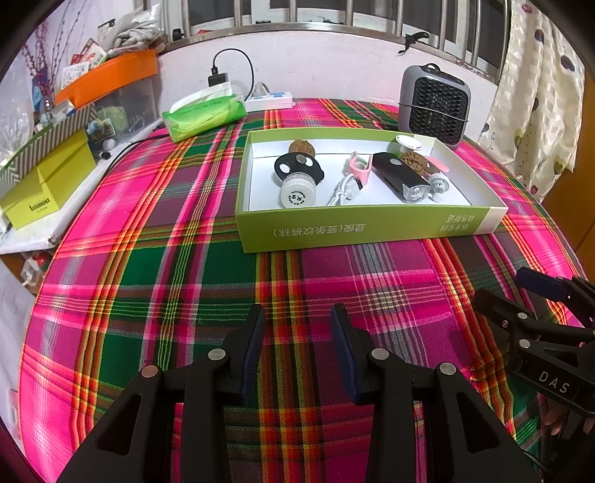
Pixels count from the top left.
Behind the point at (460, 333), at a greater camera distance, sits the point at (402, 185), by seven centimetres.
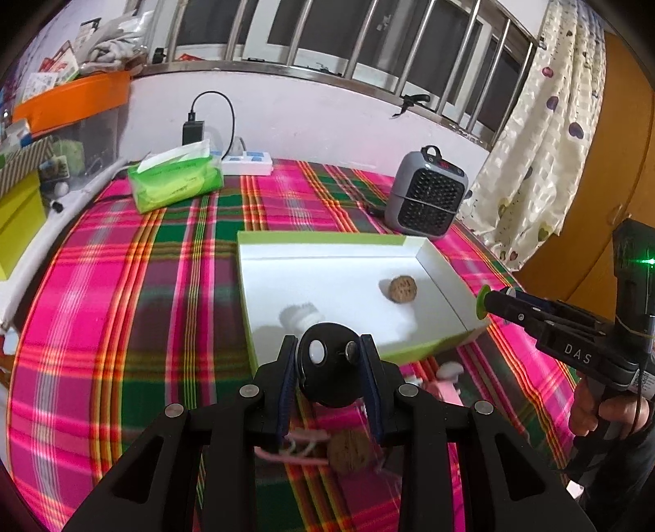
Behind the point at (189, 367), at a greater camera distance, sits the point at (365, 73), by thirty-three centimetres.
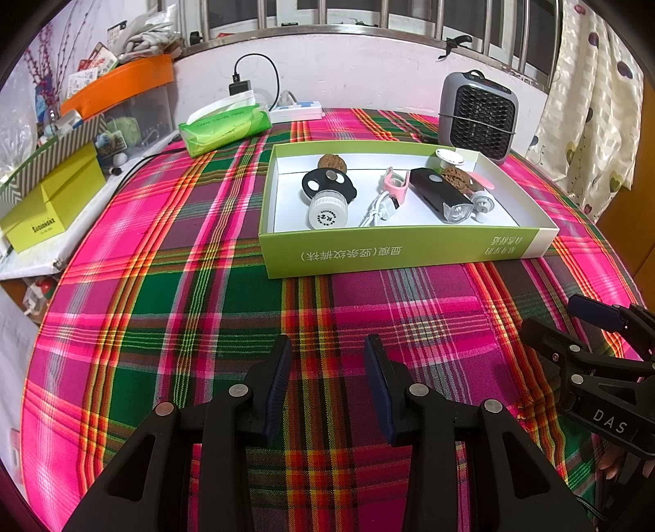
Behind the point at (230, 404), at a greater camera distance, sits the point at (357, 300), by eight centimetres.
